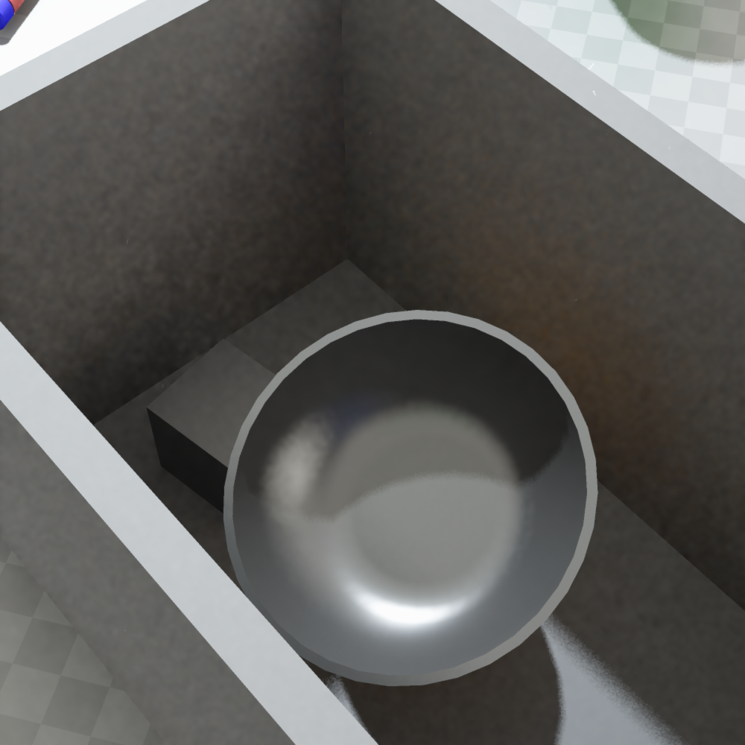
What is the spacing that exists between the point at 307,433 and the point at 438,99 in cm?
12.4

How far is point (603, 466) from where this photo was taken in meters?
0.504

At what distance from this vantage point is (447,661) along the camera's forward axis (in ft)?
1.243

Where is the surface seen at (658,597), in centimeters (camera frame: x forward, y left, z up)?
(48.4, -10.4, -8.2)

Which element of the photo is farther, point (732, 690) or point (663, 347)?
point (732, 690)

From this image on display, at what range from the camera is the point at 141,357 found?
0.521m

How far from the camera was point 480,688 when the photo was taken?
18.24 inches

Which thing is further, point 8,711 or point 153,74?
point 8,711

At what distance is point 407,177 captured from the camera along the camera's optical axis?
1.636 feet

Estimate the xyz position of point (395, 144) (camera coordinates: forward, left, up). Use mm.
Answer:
(492, -9, 85)

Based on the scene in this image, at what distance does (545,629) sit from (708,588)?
0.063 m

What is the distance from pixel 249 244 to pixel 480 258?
0.094m

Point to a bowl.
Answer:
[410, 498]

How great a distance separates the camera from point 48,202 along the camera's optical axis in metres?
0.431

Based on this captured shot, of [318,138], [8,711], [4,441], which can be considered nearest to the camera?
[4,441]

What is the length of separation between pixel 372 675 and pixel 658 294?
148mm

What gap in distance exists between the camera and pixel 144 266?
0.486 m

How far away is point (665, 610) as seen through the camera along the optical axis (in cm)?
48.1
